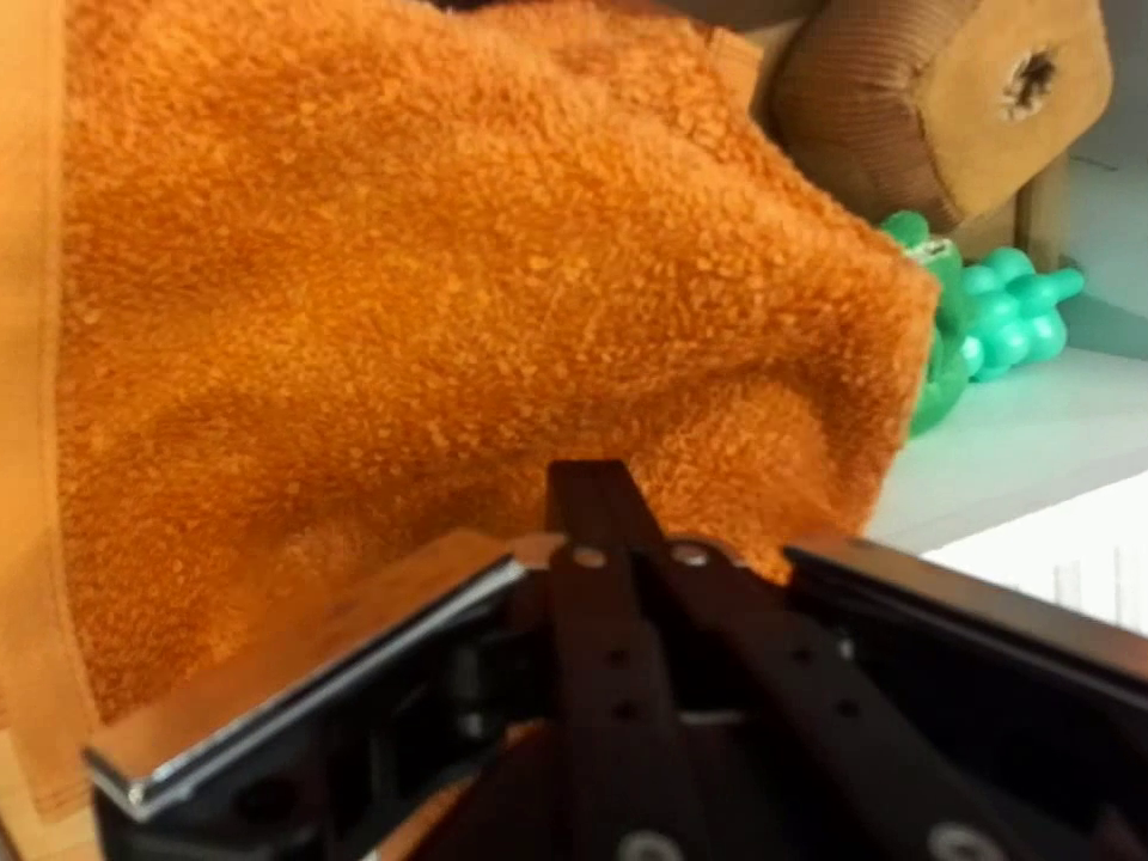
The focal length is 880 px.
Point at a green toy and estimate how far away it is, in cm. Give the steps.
Location: (1018, 336)
Endpoints: (1023, 252), (1023, 364)
Size in the image = 364 − 252 = 112 px
Real size ≈ 3.6 cm
Depth = focal length × real size / size in the image = 880 × 3.6 / 112 = 28.3 cm
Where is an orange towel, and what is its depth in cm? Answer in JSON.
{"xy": [391, 249], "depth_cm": 15.1}
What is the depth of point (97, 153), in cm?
13.1
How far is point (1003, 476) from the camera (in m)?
0.23
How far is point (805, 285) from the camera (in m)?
0.15
